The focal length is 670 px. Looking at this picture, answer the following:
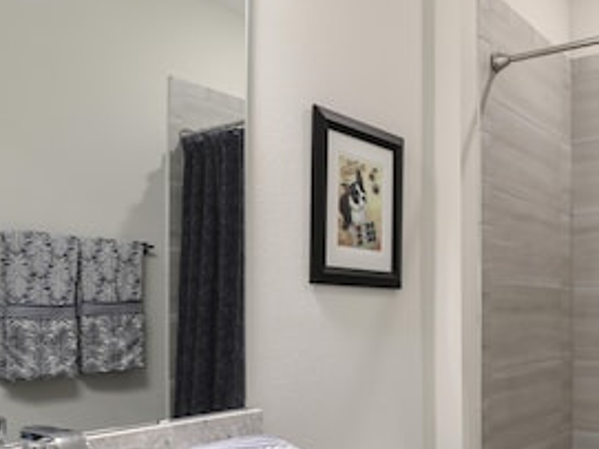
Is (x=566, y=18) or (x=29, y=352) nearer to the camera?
(x=29, y=352)

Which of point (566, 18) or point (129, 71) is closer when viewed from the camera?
point (129, 71)

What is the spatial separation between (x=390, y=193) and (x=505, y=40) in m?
0.82

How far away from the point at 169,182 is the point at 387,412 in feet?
2.94

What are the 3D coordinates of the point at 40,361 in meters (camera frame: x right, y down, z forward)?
(-0.43, 0.25, 1.28)

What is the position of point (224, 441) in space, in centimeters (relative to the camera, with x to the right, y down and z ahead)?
(-15, 45, 142)

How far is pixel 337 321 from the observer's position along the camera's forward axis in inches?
69.1

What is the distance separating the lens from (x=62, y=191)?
133 cm

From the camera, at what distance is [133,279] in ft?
4.66

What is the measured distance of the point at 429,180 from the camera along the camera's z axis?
2.12 meters

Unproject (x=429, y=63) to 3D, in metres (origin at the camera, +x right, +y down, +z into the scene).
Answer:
(0.43, -0.51, 2.18)

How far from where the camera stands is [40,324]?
1.29 m

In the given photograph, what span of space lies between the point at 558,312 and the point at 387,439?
3.52 feet

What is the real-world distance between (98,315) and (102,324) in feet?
0.06

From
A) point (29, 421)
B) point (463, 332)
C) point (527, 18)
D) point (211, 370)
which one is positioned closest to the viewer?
point (29, 421)

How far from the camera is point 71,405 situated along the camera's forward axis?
1.30 metres

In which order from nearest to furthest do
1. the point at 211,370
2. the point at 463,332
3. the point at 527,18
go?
the point at 211,370
the point at 463,332
the point at 527,18

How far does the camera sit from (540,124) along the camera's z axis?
253cm

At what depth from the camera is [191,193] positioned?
4.90 ft

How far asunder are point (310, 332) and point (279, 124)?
50 cm

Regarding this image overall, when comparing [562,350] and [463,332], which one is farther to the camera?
[562,350]

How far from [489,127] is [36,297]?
4.96ft

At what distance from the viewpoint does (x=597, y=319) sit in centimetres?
255
